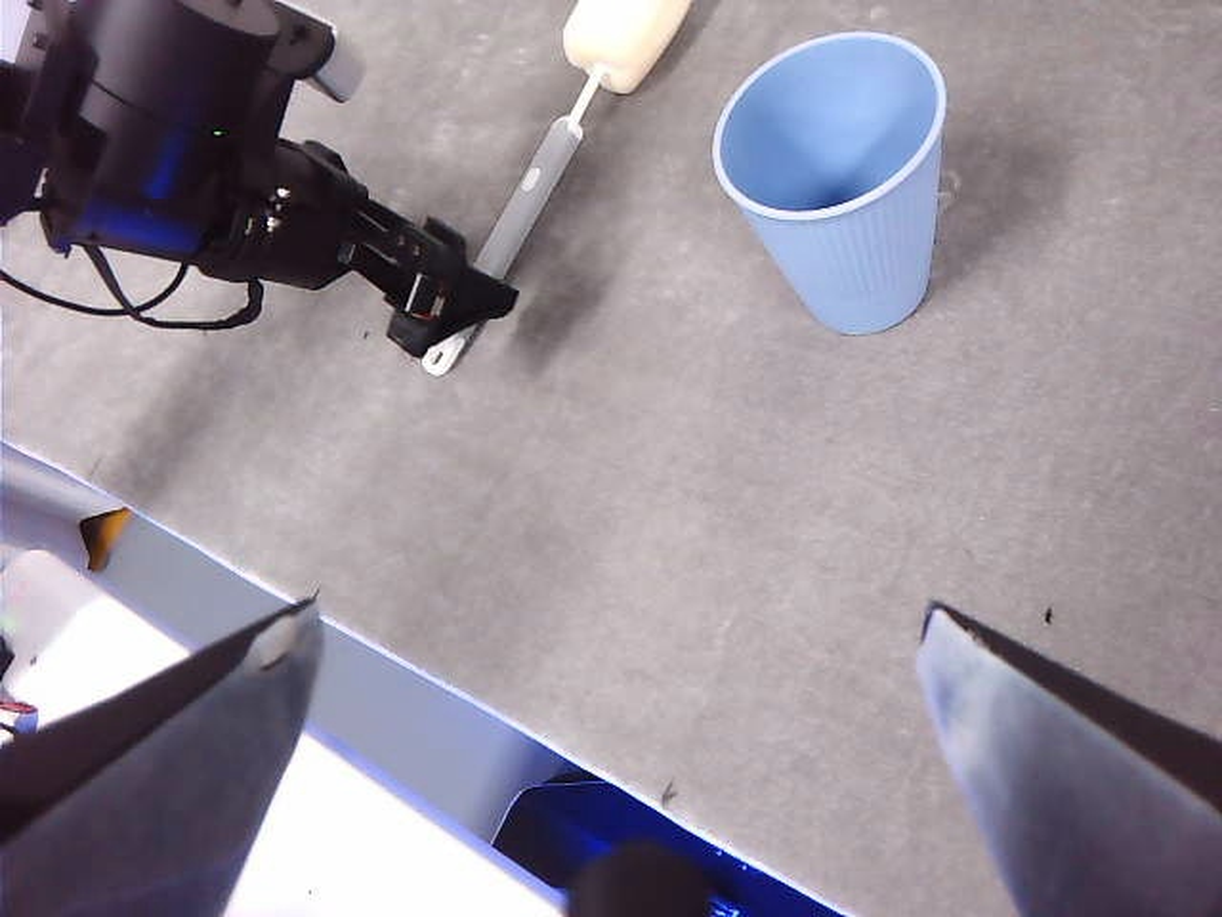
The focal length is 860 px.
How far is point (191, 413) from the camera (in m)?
0.551
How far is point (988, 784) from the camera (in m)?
0.094
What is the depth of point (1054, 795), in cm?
8.3
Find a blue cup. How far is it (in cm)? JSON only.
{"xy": [829, 134], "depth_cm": 36.1}
